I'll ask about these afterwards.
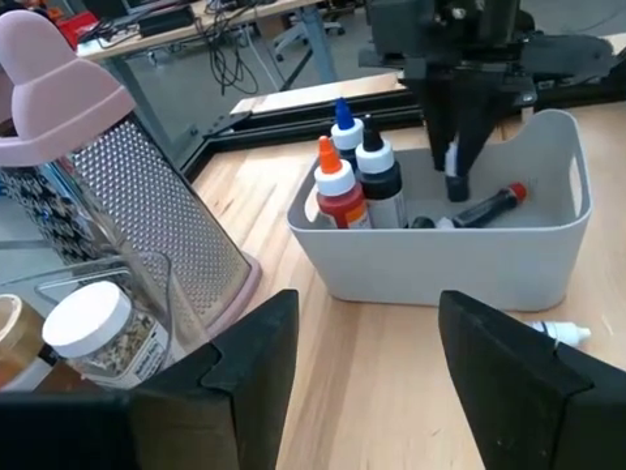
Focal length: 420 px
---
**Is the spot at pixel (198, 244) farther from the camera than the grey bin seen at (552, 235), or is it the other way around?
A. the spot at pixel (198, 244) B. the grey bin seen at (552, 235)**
A. the spot at pixel (198, 244)

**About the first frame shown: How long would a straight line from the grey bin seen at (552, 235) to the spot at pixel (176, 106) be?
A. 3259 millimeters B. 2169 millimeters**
A. 3259 millimeters

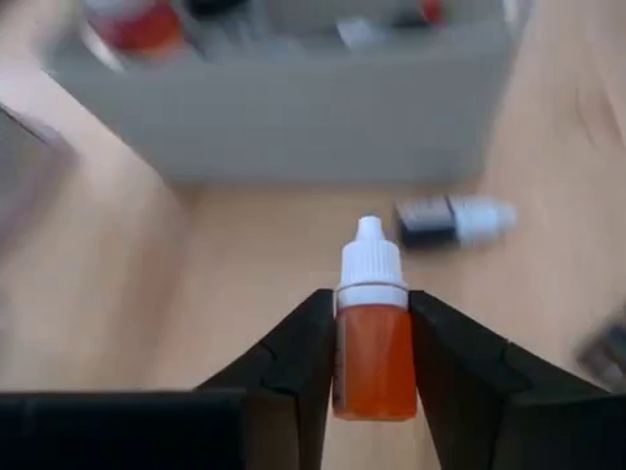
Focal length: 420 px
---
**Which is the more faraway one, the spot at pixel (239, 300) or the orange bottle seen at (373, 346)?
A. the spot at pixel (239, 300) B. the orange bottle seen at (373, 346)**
A. the spot at pixel (239, 300)

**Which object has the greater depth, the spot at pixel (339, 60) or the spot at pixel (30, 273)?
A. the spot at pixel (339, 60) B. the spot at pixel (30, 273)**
B. the spot at pixel (30, 273)

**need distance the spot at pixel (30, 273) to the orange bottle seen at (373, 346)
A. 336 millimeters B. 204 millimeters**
B. 204 millimeters

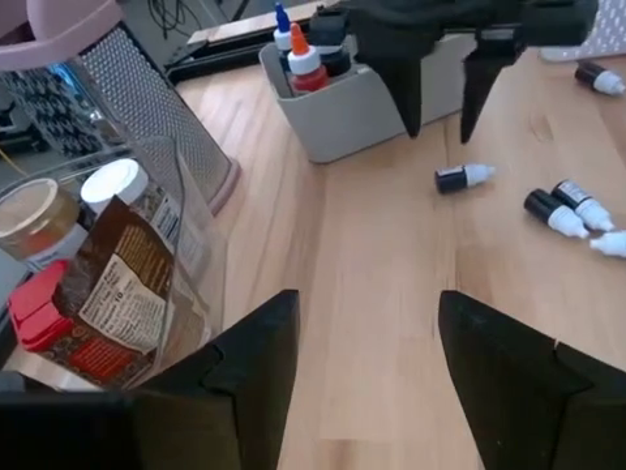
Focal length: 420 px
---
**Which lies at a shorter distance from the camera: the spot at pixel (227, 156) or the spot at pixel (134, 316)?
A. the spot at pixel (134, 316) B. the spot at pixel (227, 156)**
A. the spot at pixel (134, 316)

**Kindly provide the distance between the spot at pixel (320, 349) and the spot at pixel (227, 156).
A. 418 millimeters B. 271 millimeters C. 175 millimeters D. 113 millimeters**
B. 271 millimeters

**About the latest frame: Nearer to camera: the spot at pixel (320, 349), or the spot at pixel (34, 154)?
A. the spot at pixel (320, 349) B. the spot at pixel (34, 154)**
A. the spot at pixel (320, 349)

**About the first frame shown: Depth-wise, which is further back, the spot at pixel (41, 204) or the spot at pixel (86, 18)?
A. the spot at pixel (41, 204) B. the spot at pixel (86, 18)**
B. the spot at pixel (86, 18)

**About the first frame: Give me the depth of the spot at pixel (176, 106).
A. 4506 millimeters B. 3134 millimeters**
B. 3134 millimeters

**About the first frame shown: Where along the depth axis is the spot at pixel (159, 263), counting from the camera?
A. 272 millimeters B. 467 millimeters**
A. 272 millimeters

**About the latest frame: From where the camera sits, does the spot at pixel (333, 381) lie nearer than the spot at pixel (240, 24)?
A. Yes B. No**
A. Yes

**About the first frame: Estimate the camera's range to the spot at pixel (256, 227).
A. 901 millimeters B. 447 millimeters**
B. 447 millimeters

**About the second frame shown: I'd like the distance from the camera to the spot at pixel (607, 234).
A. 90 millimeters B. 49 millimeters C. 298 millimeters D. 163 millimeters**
D. 163 millimeters

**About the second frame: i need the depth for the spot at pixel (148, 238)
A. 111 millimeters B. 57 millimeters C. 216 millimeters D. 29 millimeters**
C. 216 millimeters

